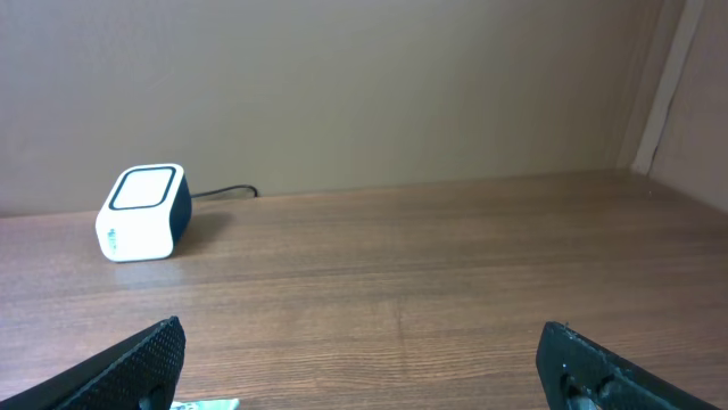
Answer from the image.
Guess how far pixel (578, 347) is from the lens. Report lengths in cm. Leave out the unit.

7.8

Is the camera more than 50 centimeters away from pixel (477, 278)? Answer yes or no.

no

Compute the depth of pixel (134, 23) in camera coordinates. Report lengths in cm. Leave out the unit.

50.3

